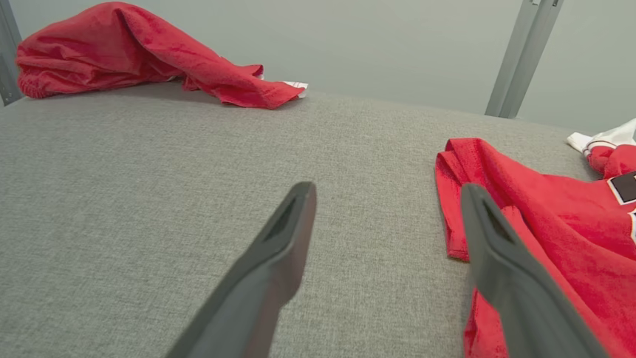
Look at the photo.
**The spot at pixel column 95, row 132: how much farther than the spot at pixel column 535, row 205, in inches?**
4.5 inches

**Q: distance between the spot at pixel column 95, row 132 and the spot at pixel column 395, row 1, in inches?**
20.6 inches

**Depth-wise, which is further back, the spot at pixel column 405, row 251 or the spot at pixel column 610, row 52?**
The spot at pixel column 610, row 52

**how far between the spot at pixel column 535, row 205 and the spot at pixel column 405, row 251
(Unit: inches)**
3.6 inches

**Which is closest to the camera between the spot at pixel column 395, row 1 and the spot at pixel column 33, row 269?**
The spot at pixel column 33, row 269

**Could you work out the distance between the spot at pixel column 24, row 295 and the spot at pixel column 610, row 52, in inches?**
34.4 inches

